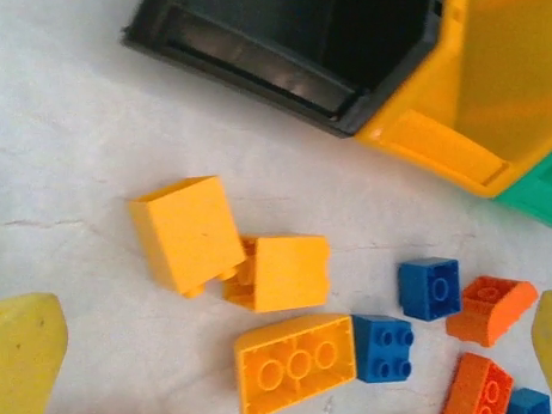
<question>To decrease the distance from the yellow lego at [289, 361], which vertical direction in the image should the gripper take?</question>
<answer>Down</answer>
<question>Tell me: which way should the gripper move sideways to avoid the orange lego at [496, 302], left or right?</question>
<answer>Left</answer>
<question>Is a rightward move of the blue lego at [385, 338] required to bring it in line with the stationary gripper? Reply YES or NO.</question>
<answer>NO</answer>
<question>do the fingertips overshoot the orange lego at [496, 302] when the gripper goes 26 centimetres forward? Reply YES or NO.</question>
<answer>YES</answer>
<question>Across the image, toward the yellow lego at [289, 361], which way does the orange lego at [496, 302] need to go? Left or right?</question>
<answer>Left</answer>
